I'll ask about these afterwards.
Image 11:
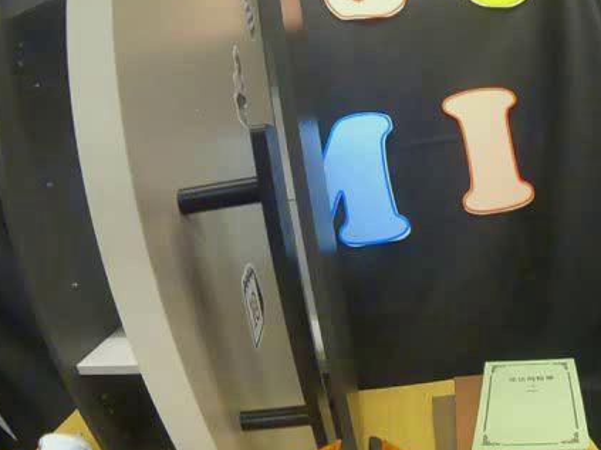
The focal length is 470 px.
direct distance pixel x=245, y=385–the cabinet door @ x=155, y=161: 4.7 in
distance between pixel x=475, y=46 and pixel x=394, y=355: 32.2 in
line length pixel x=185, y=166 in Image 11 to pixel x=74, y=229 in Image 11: 18.4 in
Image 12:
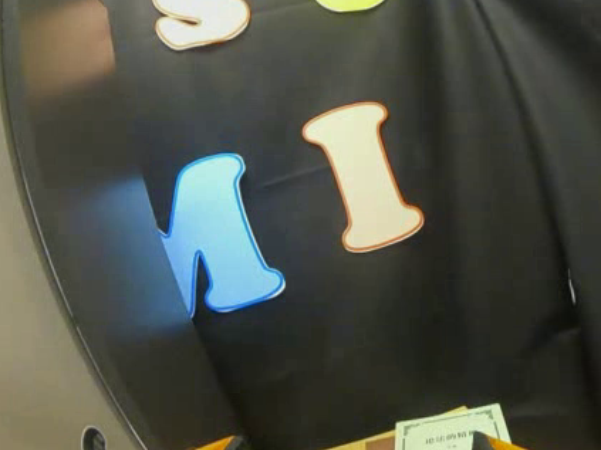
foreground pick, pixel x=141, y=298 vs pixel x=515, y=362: pixel x=141, y=298
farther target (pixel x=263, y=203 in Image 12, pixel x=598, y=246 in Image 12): pixel x=263, y=203 in Image 12
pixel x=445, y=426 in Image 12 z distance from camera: 22.4 in
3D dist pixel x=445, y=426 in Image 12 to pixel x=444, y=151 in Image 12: 22.5 in
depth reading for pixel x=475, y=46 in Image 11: 35.7 in
